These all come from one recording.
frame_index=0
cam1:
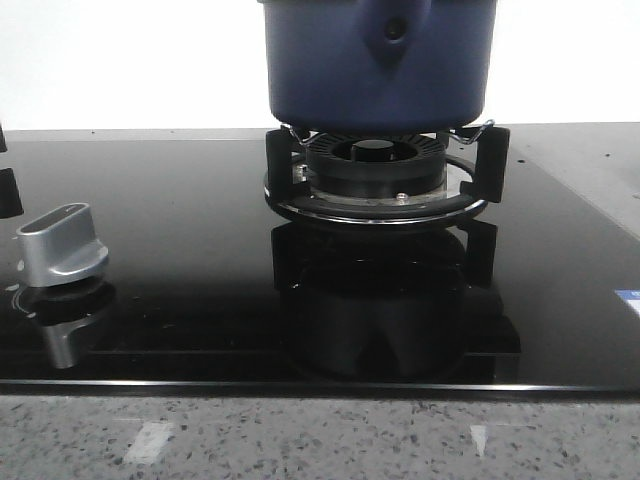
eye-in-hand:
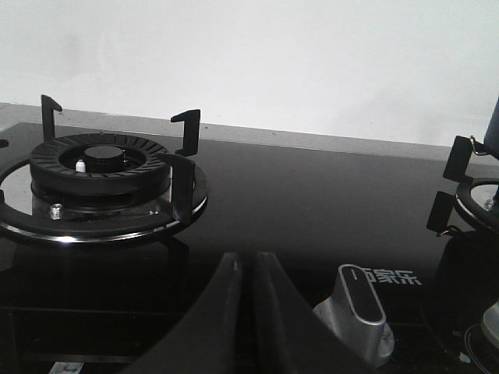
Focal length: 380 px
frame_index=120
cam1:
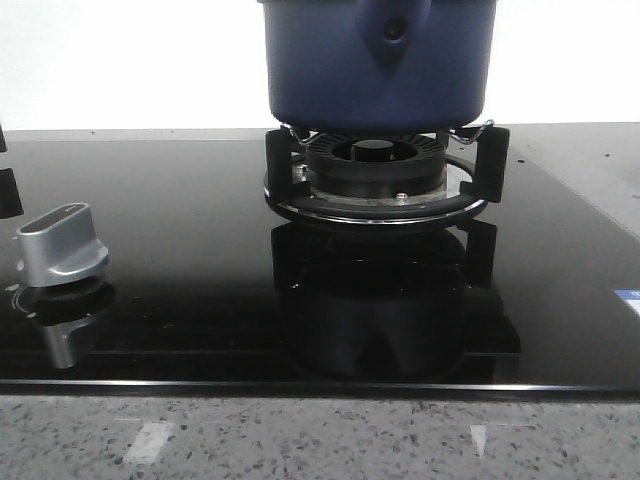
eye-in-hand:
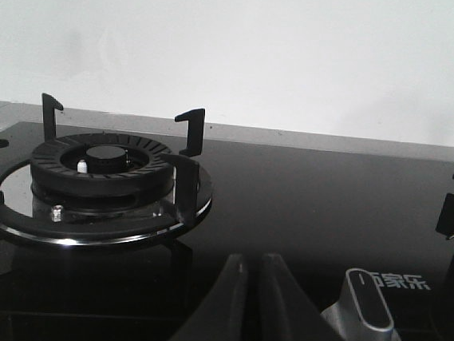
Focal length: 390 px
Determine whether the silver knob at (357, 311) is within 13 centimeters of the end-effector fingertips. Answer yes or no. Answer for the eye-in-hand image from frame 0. yes
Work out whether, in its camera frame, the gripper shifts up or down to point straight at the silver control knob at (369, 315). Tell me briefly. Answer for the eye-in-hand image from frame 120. Down, in its own frame.
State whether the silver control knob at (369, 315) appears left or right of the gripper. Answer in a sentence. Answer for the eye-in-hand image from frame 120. I'm going with right.
